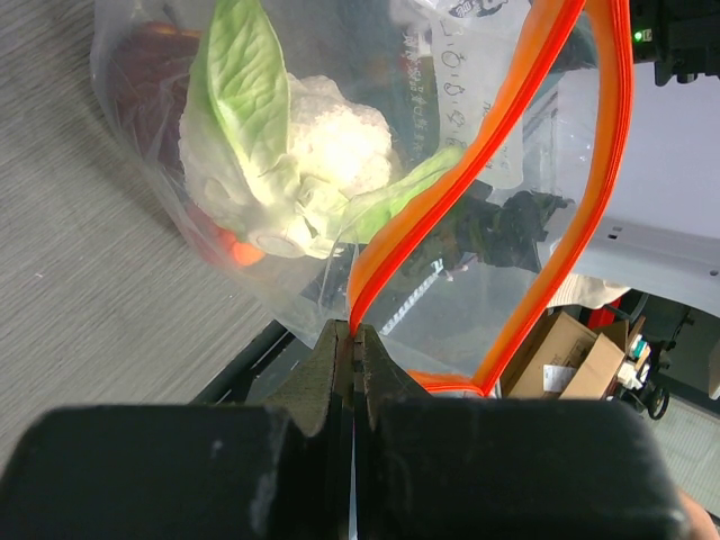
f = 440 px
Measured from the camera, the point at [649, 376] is 340.2 centimeters away.
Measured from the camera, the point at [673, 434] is 390.3 centimeters away.
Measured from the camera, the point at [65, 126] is 25.6 centimeters away.
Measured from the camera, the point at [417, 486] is 3.1 centimeters away.
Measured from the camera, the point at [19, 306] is 27.1 centimeters away.
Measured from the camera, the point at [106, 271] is 30.2 centimeters away.
